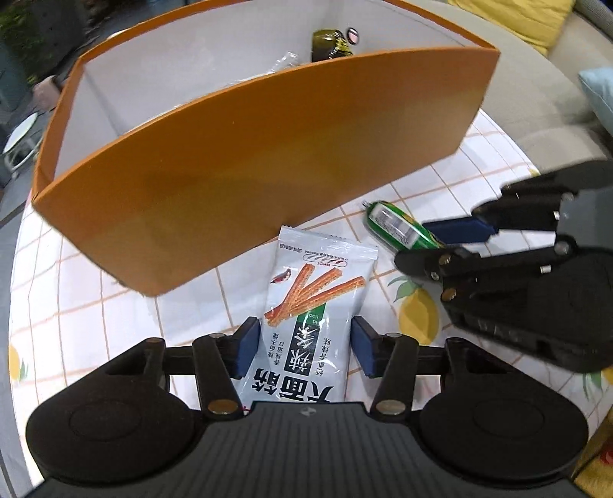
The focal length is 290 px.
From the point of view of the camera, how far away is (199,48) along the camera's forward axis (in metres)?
0.216

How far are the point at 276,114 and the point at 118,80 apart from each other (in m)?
0.221

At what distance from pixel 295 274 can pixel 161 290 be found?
0.294ft

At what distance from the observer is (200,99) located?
0.086m

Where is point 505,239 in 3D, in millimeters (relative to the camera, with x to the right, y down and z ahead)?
(160, -14, 192)

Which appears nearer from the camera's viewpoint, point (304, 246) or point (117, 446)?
point (117, 446)

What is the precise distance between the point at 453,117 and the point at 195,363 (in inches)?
8.77

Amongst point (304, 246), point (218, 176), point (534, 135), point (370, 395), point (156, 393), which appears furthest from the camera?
point (534, 135)

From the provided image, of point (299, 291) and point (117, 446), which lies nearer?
point (117, 446)

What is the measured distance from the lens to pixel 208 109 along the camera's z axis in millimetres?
90

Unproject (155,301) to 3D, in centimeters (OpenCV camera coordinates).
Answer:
(-10.0, 3.0, 16.7)

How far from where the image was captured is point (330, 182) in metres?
0.172

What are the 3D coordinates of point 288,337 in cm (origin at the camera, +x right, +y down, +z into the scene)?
(-1.0, 4.2, 14.5)

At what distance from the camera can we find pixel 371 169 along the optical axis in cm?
18.4

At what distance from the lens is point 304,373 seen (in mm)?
138

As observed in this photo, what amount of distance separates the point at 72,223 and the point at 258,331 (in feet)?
0.343

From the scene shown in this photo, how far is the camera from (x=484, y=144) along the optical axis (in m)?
0.241

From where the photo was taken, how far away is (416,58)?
113 millimetres

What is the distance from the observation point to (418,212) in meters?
0.201

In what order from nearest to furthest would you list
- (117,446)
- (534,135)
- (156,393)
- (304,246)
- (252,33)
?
(117,446), (156,393), (304,246), (252,33), (534,135)

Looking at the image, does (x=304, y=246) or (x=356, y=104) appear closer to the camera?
(x=356, y=104)

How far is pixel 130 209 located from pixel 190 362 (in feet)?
0.227

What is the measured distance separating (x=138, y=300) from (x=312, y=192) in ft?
0.446
